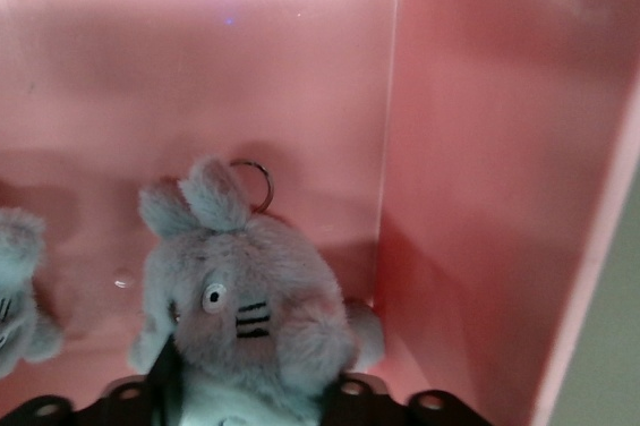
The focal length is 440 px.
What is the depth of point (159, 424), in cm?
11.9
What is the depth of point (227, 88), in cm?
15.5
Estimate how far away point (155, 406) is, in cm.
11.7
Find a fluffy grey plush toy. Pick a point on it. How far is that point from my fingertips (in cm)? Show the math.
Where the fingertips would meet: at (251, 351), depth ≈ 16.4 cm
Fluffy grey plush toy: at (246, 295), depth ≈ 13.0 cm
Ahead = object depth - fingertip depth = 13.0 - 16.4 = -3.4 cm
Right of the fingertips ≈ 0.1 cm
Down from the fingertips ≈ -2.9 cm
Total distance = √(ahead² + right² + down²) = √((-3.4)² + 0.1² + (-2.9)²) = 4.5 cm
